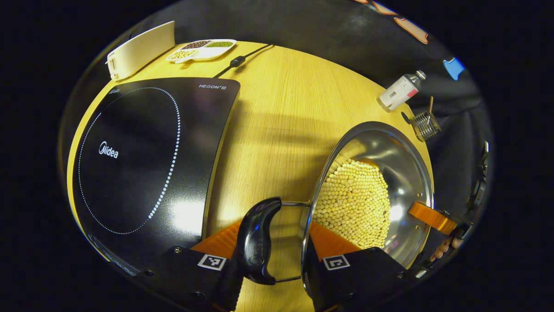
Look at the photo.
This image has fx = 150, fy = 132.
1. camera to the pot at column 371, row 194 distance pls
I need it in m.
Roughly 0.185 m.
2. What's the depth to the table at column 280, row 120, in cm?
I'd estimate 20.2 cm.
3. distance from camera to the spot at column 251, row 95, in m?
Approximately 0.209 m.
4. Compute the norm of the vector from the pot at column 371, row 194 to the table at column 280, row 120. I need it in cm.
roughly 18.8 cm
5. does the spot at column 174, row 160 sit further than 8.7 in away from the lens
No.
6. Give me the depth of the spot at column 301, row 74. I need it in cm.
I'd say 26.6 cm.
